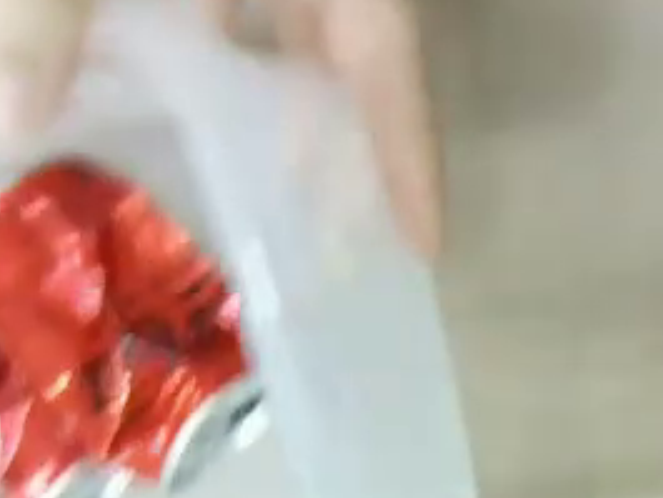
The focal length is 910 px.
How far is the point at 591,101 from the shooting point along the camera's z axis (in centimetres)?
32.1

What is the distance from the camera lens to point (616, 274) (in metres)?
0.329

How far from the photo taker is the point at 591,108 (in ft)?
1.055

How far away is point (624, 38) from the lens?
0.310 metres

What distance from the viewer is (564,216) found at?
0.334 meters

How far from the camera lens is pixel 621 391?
33.6 centimetres

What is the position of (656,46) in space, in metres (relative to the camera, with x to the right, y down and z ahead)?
(0.113, -0.075, 0.305)

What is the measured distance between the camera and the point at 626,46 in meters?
0.311

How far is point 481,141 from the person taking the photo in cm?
34.4

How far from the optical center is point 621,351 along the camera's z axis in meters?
0.333

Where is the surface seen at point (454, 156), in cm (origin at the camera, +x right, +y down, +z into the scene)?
(4.7, -3.6, 35.1)
